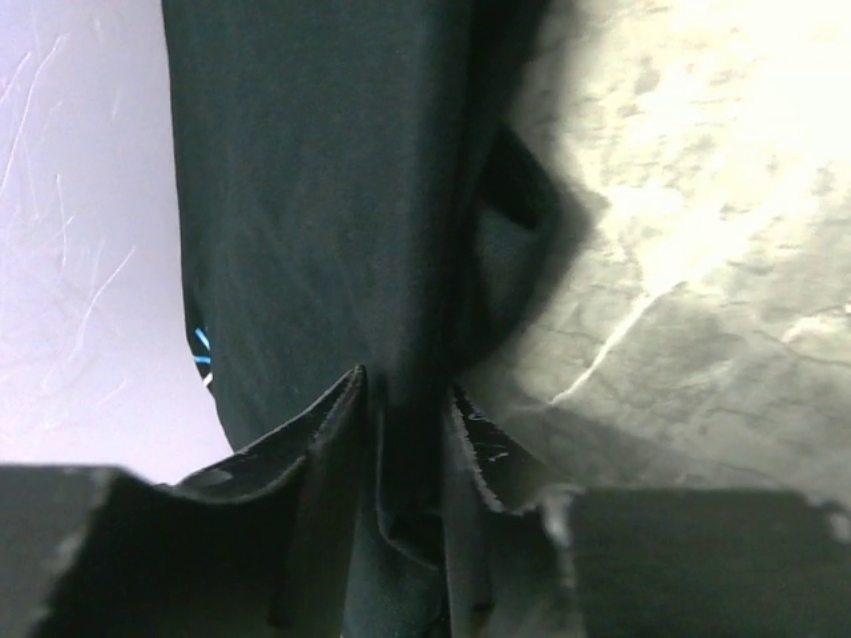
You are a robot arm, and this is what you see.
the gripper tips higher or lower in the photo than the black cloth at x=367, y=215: lower
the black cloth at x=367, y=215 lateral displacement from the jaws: 10 millimetres left
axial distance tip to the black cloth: 33 millimetres
